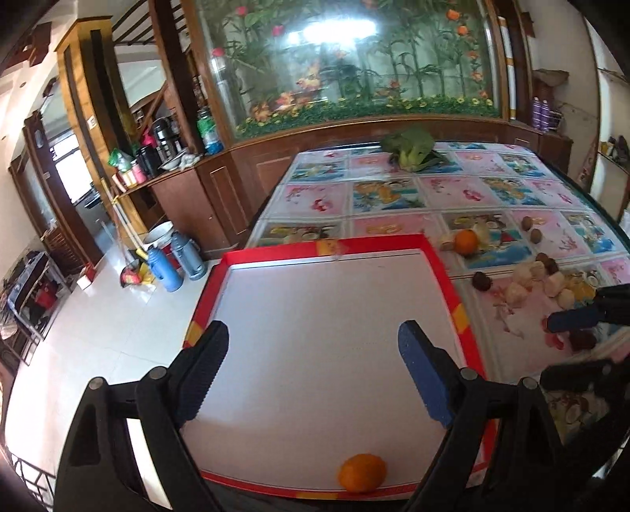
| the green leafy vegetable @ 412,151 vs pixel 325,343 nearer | pixel 325,343 |
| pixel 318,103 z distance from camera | 1.152 metres |
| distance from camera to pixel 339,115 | 1.188 metres |
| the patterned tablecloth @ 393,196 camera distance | 0.404 metres |
